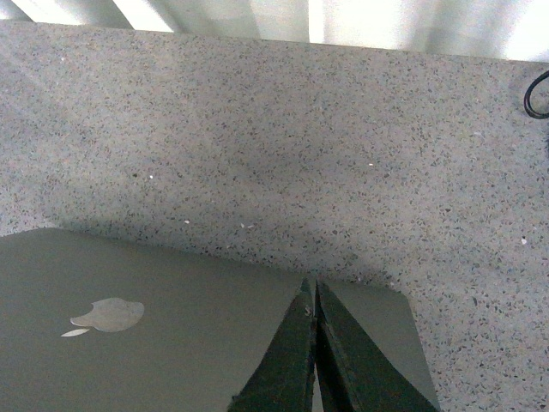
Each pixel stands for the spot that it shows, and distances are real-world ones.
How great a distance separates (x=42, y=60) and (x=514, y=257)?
0.493 meters

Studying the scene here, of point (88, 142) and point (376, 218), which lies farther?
point (88, 142)

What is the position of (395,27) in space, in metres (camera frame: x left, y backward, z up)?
(-0.103, -0.289, 0.156)

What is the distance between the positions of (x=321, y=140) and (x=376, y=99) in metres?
0.061

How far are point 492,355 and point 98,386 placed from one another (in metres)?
0.235

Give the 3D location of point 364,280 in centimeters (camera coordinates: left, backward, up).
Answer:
(-6.6, -25.2, -5.2)

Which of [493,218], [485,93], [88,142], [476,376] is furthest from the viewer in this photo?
[88,142]

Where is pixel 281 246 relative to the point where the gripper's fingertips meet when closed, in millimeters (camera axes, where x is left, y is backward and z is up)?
(3, -170, -6)

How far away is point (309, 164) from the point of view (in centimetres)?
28.7

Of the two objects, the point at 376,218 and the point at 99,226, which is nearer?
the point at 376,218

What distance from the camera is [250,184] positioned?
291mm

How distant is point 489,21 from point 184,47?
286 mm

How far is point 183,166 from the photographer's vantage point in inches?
12.07

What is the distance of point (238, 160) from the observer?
29.9cm

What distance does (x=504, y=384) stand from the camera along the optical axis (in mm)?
219

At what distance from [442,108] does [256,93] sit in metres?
0.162

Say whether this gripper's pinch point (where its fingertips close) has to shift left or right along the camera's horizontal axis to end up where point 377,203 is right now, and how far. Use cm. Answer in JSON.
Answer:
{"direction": "right", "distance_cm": 7.3}

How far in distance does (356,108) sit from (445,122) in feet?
0.241

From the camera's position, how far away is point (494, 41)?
300 millimetres

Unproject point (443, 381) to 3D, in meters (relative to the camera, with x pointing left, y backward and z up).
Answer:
(-0.112, -0.225, -0.114)

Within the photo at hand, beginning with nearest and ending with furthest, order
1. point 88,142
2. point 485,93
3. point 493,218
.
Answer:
point 493,218 < point 485,93 < point 88,142

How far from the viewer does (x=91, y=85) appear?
0.354 meters

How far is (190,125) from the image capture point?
0.318 m

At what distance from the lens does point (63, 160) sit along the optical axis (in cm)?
33.1

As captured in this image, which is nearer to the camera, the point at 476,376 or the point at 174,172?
the point at 476,376

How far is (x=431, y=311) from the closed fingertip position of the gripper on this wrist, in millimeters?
179

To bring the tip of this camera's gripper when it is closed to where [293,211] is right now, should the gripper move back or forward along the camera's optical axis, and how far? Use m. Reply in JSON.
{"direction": "forward", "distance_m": 0.177}
